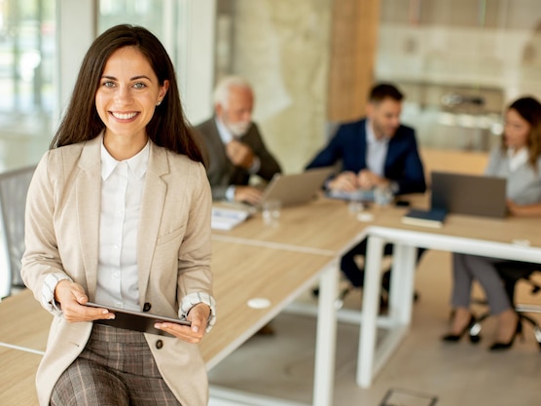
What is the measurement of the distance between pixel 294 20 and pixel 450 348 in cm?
351

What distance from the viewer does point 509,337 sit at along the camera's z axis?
185 inches

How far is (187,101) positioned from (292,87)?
117 cm

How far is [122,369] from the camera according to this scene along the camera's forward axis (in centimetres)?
211

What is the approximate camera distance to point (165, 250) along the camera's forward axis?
2112 mm

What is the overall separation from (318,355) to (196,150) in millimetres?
1593

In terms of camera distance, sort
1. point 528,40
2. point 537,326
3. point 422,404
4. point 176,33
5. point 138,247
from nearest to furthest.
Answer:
1. point 138,247
2. point 422,404
3. point 537,326
4. point 176,33
5. point 528,40

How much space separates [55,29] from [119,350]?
119 inches

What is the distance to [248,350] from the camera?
175 inches

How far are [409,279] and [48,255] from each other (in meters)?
3.16

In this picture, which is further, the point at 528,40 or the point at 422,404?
the point at 528,40

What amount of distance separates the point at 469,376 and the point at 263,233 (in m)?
1.33

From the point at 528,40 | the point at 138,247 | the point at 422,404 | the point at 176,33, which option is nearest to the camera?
the point at 138,247

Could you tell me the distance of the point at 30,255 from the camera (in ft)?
6.81

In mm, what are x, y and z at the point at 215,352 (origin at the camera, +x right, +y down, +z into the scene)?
(-156, 425, 2462)

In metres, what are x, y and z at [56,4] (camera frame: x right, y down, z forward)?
(-1.16, -1.08, 4.71)

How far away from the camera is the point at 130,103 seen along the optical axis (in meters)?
2.02

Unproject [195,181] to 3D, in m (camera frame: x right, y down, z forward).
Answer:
(-0.19, -0.05, 2.17)

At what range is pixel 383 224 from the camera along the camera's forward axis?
13.6 ft

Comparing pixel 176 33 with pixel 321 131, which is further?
pixel 321 131

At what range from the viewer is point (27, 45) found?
4.54m

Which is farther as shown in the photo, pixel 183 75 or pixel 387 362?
pixel 183 75

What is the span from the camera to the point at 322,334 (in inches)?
140
